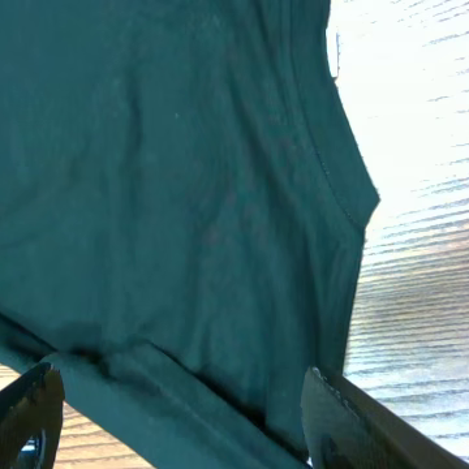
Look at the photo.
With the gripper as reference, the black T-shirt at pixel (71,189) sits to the left.
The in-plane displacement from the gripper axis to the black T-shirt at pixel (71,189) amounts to 8.0 centimetres to the left and 2.6 centimetres down.
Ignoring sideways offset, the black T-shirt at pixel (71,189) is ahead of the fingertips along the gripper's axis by 21.5 centimetres.
